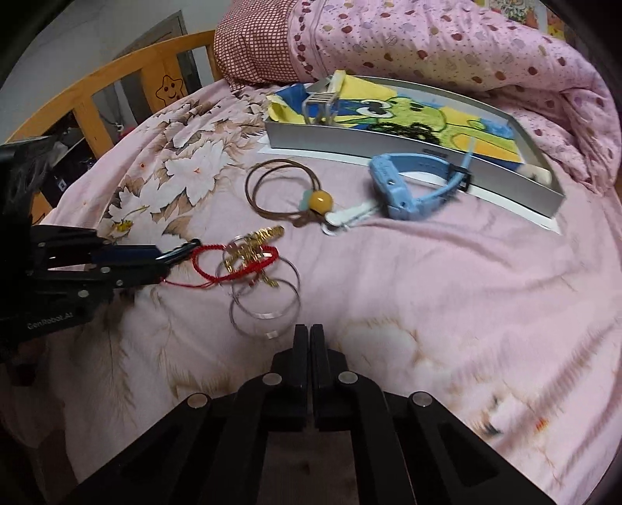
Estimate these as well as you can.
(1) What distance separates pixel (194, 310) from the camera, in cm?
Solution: Somewhere near 14.0 cm.
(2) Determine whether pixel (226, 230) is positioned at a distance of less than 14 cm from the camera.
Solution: No
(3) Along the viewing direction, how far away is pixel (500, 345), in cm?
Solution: Looks like 10.3 cm.
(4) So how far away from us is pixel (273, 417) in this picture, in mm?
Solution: It's 63 mm away.
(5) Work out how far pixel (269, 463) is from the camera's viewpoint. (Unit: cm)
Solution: Close to 8.7 cm.
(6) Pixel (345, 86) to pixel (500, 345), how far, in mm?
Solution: Just about 428 mm.
